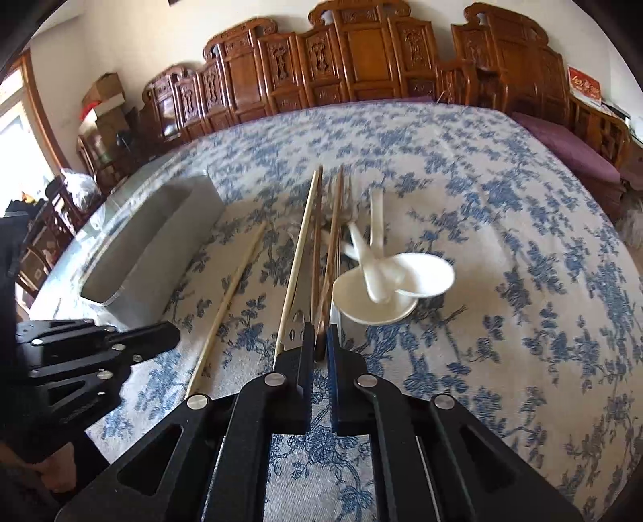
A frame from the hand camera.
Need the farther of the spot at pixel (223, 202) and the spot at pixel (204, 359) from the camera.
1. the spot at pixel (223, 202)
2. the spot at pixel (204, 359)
1
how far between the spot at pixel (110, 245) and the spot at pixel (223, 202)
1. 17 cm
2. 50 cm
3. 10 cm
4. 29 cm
1
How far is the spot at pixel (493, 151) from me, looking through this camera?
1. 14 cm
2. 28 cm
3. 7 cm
2
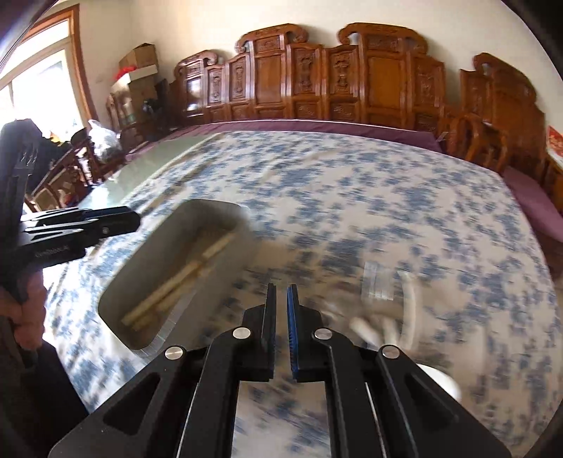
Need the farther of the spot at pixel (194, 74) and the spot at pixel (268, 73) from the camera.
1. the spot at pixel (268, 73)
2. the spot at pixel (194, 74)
2
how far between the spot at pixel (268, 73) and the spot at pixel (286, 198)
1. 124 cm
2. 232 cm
1
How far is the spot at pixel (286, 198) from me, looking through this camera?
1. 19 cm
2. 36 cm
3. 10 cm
2
